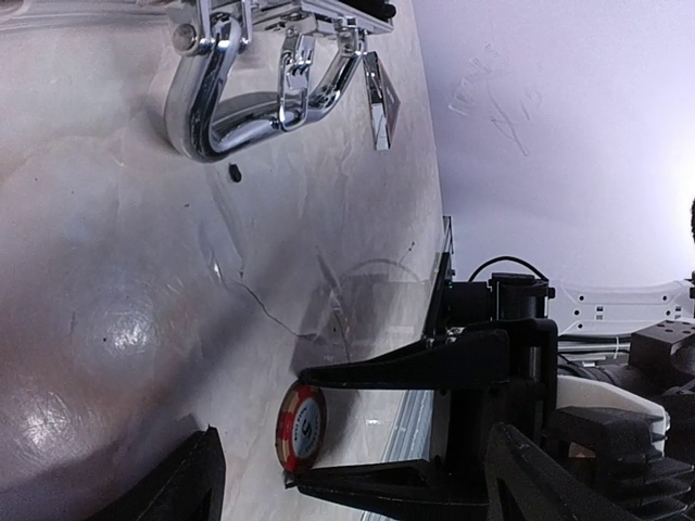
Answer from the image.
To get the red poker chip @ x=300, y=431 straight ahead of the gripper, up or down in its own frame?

down

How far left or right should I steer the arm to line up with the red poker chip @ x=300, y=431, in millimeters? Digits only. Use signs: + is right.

-21

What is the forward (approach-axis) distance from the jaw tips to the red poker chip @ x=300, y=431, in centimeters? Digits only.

3.8

